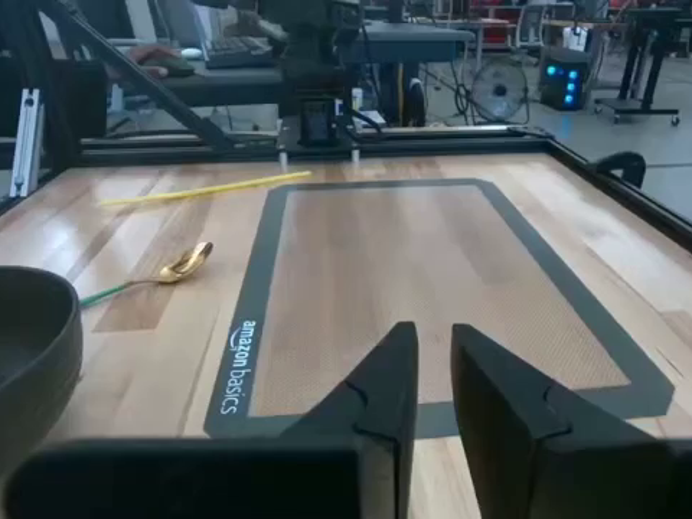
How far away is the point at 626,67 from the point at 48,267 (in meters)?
5.265

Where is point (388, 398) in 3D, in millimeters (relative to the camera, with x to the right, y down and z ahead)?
(6, 20, 68)

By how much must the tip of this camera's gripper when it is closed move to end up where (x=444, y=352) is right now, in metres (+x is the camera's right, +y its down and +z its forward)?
(0.047, 0.045, 0.212)

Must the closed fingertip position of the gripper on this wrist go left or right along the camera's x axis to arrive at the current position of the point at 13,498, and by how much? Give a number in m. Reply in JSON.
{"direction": "left", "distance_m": 0.047}

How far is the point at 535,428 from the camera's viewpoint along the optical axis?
5.9cm

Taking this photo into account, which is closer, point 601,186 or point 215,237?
point 215,237

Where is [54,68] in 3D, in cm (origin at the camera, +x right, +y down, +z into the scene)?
(-38.4, -25.3, 65.9)

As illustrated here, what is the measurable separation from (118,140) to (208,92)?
324mm

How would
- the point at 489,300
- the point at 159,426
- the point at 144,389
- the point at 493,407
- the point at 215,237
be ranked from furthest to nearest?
1. the point at 215,237
2. the point at 489,300
3. the point at 144,389
4. the point at 159,426
5. the point at 493,407

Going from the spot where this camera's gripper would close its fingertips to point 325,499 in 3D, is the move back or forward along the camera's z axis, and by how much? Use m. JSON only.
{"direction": "back", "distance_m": 0.071}

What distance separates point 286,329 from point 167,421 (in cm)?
10.2

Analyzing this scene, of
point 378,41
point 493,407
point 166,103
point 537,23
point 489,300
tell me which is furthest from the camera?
point 537,23

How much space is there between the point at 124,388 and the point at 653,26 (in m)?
5.338

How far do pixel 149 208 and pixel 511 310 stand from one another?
1.388 feet

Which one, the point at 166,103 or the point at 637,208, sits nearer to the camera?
the point at 637,208

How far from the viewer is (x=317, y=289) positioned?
398 millimetres

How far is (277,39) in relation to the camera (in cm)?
64.0

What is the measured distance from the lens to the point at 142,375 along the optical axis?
31.7 cm

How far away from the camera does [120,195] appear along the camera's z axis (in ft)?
1.967

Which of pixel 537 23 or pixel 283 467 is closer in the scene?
pixel 283 467

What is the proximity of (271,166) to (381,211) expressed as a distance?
21.8 cm

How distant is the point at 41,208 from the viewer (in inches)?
22.59

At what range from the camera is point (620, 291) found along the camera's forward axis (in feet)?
1.221

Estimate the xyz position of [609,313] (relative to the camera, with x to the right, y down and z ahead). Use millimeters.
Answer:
(206, 42, 347)

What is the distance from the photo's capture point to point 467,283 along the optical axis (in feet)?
1.293

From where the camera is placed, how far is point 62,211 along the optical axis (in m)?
0.563

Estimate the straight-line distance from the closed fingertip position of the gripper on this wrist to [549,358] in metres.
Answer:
0.237
